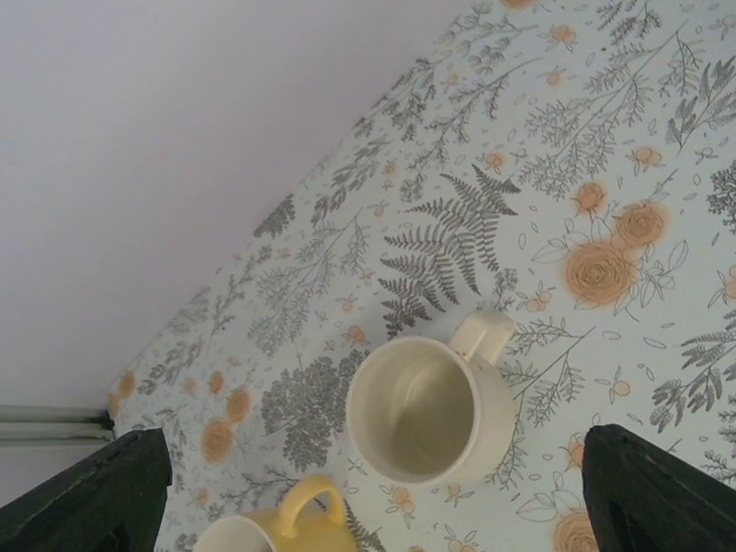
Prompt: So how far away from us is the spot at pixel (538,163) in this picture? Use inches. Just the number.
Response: 15.0

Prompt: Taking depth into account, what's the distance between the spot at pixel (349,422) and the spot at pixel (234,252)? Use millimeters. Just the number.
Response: 274

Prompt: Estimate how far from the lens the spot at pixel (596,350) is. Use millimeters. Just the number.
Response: 328

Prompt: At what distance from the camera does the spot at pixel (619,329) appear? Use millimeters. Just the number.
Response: 324

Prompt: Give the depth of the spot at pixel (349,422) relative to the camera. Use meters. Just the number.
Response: 0.316

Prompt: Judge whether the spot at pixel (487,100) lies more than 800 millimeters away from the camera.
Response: No.

